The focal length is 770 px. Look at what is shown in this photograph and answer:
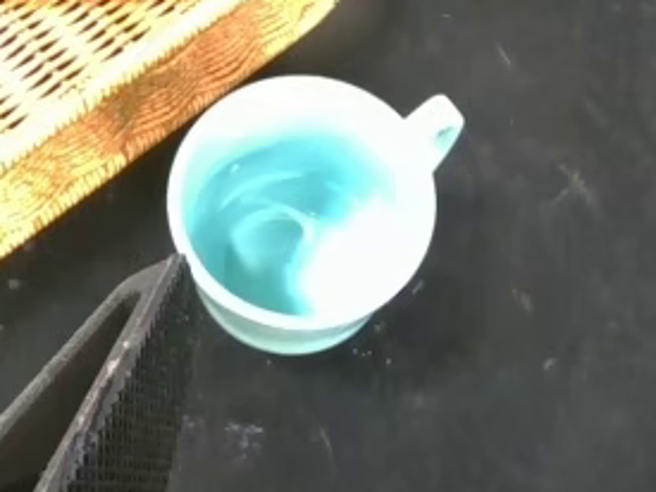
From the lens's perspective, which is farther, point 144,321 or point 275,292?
point 275,292

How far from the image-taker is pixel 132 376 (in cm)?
9.3

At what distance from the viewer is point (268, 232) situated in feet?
1.046

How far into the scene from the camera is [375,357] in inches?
12.46

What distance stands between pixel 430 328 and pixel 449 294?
0.017 metres

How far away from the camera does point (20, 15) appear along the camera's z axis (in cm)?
33.4

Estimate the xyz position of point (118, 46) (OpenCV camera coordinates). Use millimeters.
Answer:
(-85, -81, 335)

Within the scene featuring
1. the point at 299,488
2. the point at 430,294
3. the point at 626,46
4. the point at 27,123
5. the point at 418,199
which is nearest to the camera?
the point at 418,199

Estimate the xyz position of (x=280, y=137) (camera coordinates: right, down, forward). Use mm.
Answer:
(-15, -36, 267)

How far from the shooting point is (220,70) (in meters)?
0.321

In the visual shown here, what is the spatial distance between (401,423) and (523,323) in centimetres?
6.9

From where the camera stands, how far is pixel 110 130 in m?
0.296

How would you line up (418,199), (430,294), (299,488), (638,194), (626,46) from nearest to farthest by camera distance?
(418,199) → (299,488) → (430,294) → (638,194) → (626,46)

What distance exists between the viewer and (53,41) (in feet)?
1.091

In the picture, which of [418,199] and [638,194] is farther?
[638,194]

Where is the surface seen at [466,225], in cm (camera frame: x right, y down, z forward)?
(6.2, -0.9, 33.6)

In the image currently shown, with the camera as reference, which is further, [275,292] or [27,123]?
[275,292]

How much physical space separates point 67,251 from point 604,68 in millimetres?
257

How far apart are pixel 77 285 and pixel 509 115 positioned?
0.201m

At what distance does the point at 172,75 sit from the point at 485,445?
189mm

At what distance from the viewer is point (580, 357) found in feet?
1.065

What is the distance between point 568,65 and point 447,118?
14.4cm

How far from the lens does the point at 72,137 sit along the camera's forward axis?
279mm
